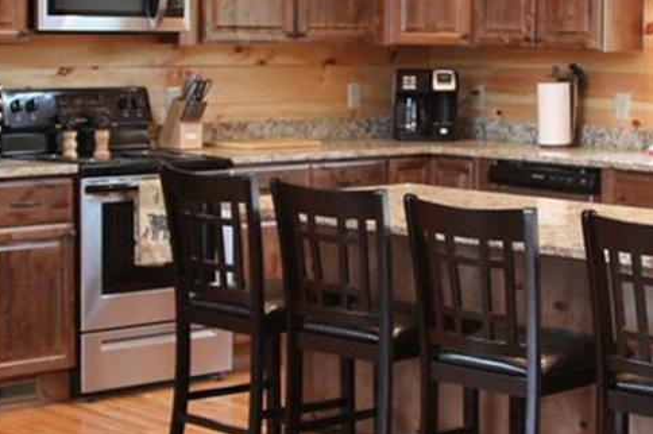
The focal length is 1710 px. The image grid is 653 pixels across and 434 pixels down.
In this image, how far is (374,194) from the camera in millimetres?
4614

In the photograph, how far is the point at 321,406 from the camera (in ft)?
17.4

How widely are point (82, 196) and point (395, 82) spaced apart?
85.0 inches

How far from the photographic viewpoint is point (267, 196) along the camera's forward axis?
726cm

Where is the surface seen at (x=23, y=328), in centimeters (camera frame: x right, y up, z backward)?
(-113, -41, -645)

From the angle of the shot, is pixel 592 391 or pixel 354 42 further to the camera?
pixel 354 42

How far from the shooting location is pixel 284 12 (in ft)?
24.8

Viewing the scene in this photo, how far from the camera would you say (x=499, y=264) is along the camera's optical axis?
4368mm

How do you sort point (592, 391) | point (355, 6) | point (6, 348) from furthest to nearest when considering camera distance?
point (355, 6) → point (6, 348) → point (592, 391)

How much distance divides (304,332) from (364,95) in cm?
349

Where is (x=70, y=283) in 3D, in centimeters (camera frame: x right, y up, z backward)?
(-97, -25, -655)

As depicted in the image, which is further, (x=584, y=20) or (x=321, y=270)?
(x=584, y=20)

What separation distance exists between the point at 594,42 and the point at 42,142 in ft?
7.86

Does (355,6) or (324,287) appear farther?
(355,6)

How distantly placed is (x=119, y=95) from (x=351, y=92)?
56.5 inches

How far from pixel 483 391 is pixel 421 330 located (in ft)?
1.39

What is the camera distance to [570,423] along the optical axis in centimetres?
487

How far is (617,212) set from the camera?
16.5ft

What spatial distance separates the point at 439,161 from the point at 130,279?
166 centimetres

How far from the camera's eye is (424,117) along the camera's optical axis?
8.11 meters

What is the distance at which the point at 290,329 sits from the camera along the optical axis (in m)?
5.03

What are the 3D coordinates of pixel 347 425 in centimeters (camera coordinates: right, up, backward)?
(7, -64, -534)

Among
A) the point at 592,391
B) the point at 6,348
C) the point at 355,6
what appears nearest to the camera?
the point at 592,391
